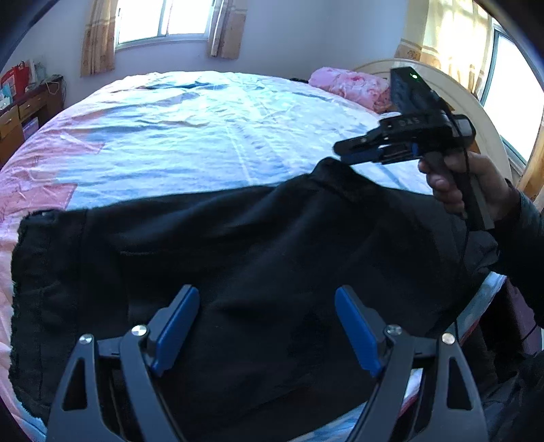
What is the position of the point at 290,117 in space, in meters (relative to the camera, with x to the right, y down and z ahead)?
(0.057, -0.263, 0.424)

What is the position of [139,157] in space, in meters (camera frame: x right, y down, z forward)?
(-0.161, -0.095, 0.218)

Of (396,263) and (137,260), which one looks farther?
(396,263)

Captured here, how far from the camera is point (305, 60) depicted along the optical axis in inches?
67.56

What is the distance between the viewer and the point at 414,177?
35.9 cm

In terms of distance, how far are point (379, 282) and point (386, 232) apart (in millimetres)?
65

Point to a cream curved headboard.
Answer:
(476, 112)

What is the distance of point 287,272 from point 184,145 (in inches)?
8.96

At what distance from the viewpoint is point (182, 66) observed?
4.684 ft

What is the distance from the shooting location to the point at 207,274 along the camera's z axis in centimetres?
12.8

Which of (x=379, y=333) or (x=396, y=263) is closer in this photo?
(x=379, y=333)

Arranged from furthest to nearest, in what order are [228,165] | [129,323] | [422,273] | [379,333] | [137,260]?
[228,165] > [422,273] > [137,260] > [129,323] > [379,333]

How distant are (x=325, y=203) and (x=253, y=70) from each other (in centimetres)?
227.2

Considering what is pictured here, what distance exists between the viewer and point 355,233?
0.584ft

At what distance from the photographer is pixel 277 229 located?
0.523 feet

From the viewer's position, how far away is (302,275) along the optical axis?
13.5 cm

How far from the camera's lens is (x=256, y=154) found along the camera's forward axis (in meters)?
0.27

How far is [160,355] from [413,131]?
0.24m

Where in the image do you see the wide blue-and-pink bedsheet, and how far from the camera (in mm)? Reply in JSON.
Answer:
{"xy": [211, 135], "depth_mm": 288}
